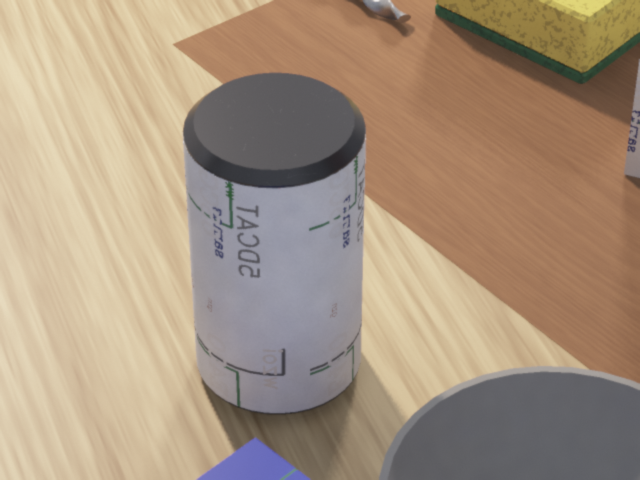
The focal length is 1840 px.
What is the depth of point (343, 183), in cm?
65.0
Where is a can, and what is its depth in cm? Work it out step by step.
Pixel: (276, 240)
Opposite edges: (274, 73), (274, 414)
Size in pixels = 414 - 73 = 341 px
True size: about 13.3 cm
Distance = focal length * true size / size in pixels = 1840 * 13.3 / 341 = 71.8 cm
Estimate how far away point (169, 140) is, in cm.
84.9
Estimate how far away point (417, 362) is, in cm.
73.9
